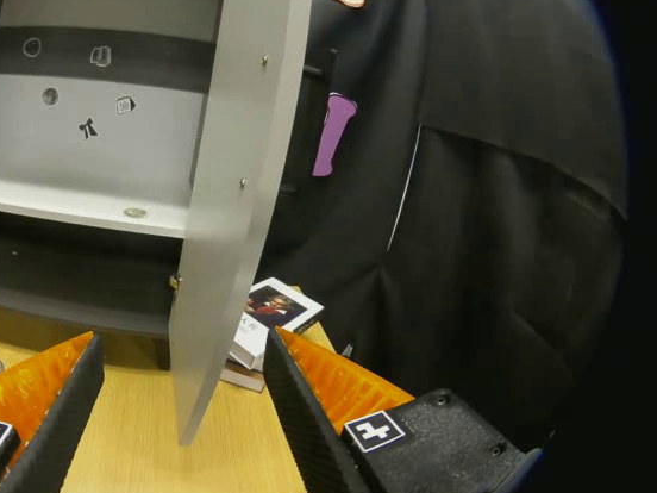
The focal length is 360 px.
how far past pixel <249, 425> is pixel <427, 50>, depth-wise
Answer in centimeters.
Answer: 56.2
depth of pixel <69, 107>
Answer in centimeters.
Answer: 51.0
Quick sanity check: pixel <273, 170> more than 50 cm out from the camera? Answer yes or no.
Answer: No
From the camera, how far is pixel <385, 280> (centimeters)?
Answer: 137.8
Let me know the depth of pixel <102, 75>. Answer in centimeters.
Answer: 51.1
